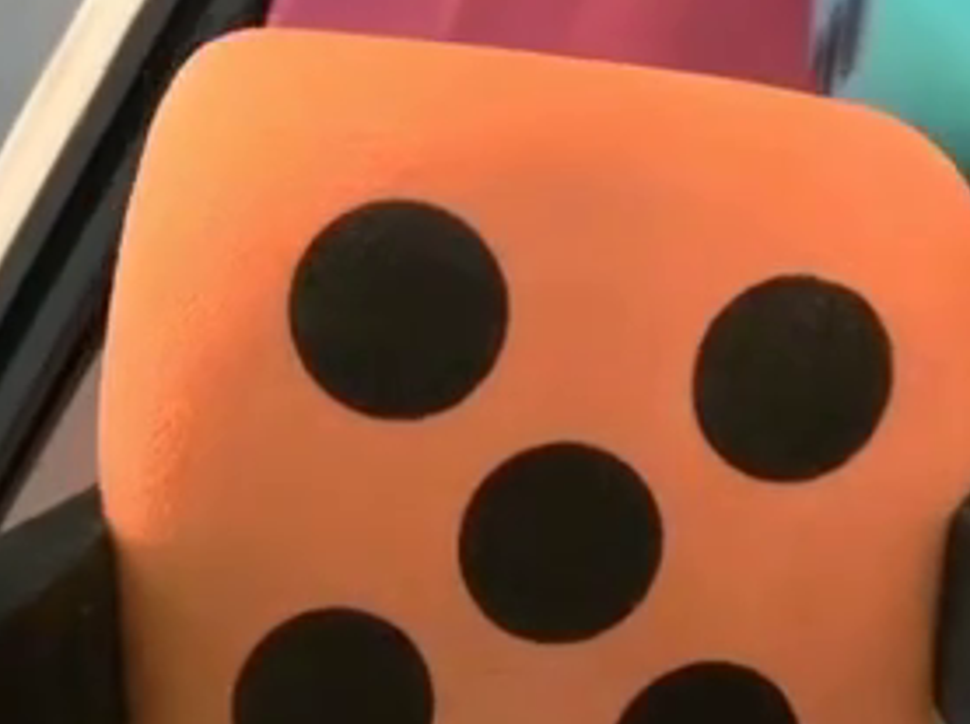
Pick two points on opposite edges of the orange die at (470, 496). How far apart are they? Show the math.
Physical size ~ 7.2 cm
Opposite edges: (102, 461), (939, 542)
Size in pixels = sqrt((939 - 102)**2 + (542 - 461)**2) = 841 px
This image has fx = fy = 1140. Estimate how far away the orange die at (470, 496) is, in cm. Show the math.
Depth = focal length * physical size / size in pixels = 1140 * 7.2 / 841 = 9.8 cm
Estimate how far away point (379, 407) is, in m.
0.09
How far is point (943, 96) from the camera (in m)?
0.14
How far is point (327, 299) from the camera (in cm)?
9.2
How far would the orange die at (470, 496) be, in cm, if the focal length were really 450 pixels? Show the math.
Depth = focal length * physical size / size in pixels = 450 * 7.2 / 841 = 3.9 cm
